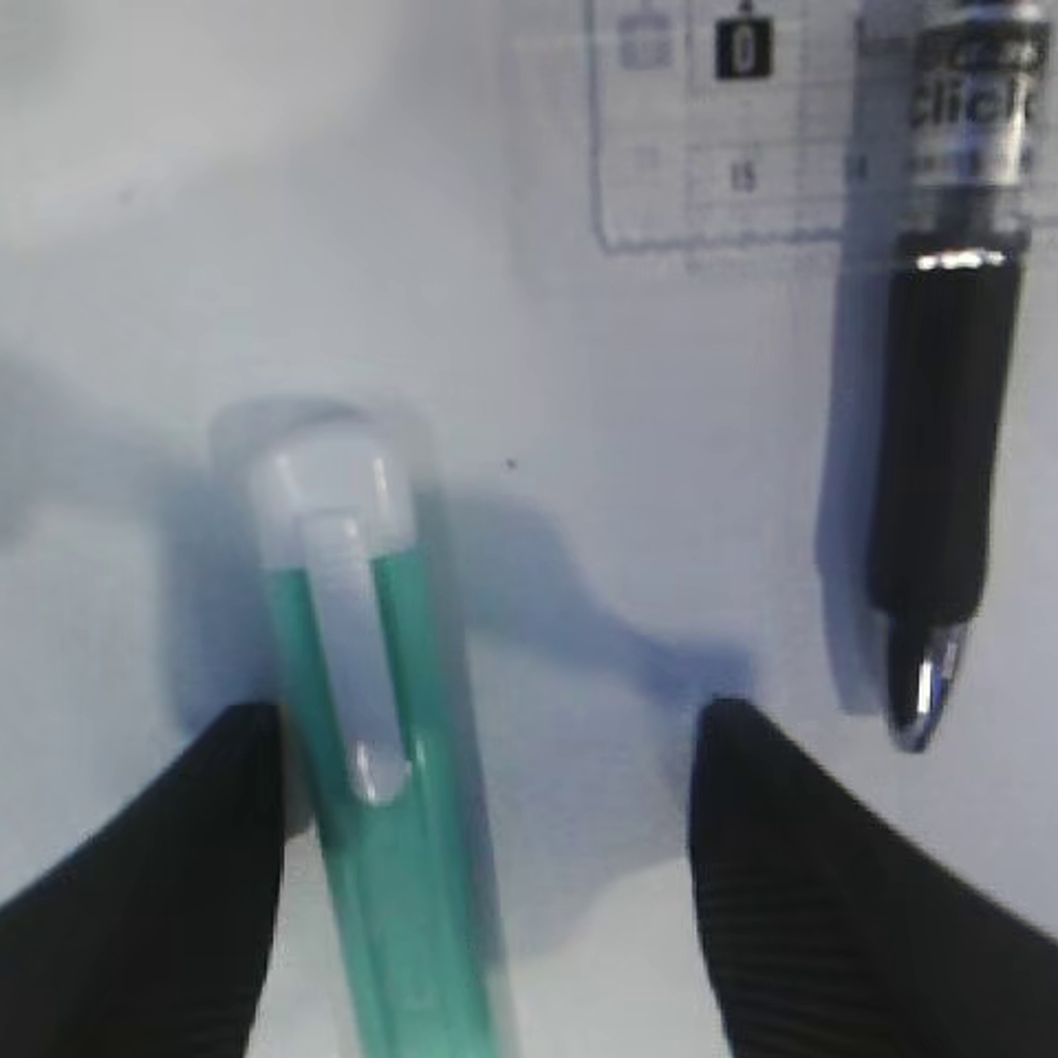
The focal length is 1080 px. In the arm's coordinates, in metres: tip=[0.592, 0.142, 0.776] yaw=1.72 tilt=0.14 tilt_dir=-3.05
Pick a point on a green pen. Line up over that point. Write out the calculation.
Green pen: at (391, 814)
Going straight down, the gripper lands at: (485, 779)
Offset right in the picture: about -0.009 m
Offset up in the picture: about -0.001 m
Picture right, in the arm's axes = (cos(yaw), sin(yaw)) = (cos(1.72), sin(1.72)) = (-0.149, 0.989)
Picture up, in the arm's axes = (-sin(yaw), cos(yaw)) = (-0.989, -0.149)
Move = offset right * picture right + offset up * picture up = -0.009 * (-0.149, 0.989) + (-0.001) * (-0.989, -0.149) = (0.002, -0.009) m
Target = tip + move = (0.592, 0.142) + (0.002, -0.009) = (0.594, 0.133) m
Length of the move = sqrt(0.002^2 + (-0.009)^2) = 0.009 m
Lined up before the move (within 0.02 m)? 0.009 < 0.02, so yes
